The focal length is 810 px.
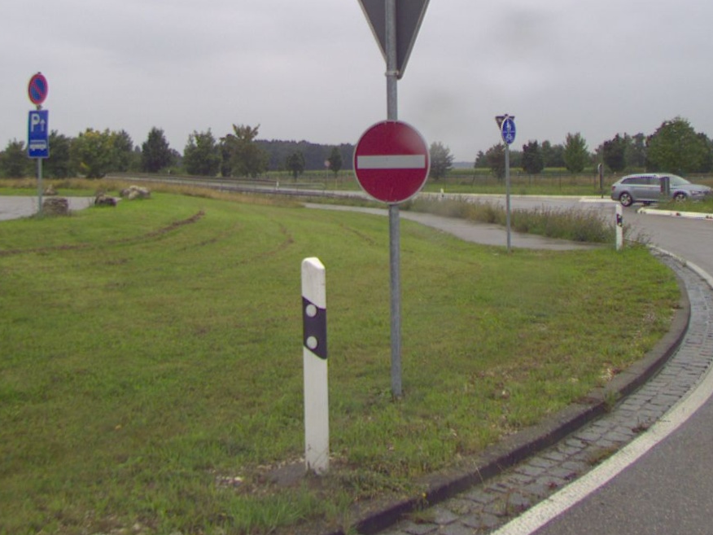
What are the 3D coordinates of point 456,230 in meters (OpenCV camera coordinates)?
(2.86, -1.06, 24.05)

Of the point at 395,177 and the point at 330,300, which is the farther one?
the point at 330,300

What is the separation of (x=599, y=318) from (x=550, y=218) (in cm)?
1430

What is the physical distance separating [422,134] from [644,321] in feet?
15.6

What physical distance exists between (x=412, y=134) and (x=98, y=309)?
4.38 meters

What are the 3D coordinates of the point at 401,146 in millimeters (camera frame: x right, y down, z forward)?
(325, -846, 5870)

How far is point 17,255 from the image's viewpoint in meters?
11.0

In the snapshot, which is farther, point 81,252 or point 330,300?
point 81,252

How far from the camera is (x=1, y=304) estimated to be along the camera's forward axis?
8368 mm

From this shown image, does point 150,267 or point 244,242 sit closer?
point 150,267

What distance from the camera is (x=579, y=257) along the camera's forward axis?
690 inches

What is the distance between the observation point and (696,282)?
13.3 metres

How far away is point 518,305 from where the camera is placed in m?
10.5

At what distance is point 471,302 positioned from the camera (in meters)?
10.8

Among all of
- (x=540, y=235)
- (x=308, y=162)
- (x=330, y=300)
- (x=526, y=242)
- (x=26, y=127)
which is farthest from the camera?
(x=540, y=235)

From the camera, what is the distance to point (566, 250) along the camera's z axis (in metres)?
18.8

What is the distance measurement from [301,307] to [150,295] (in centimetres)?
181

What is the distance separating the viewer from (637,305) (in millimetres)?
10433

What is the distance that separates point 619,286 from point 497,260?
4.17 meters

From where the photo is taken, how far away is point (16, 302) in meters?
8.53

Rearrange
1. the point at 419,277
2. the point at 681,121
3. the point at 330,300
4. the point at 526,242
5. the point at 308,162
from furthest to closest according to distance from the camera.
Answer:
1. the point at 681,121
2. the point at 526,242
3. the point at 419,277
4. the point at 330,300
5. the point at 308,162

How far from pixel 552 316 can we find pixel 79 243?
7.27m

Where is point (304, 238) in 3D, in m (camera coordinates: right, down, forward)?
(-1.12, -0.59, 17.08)
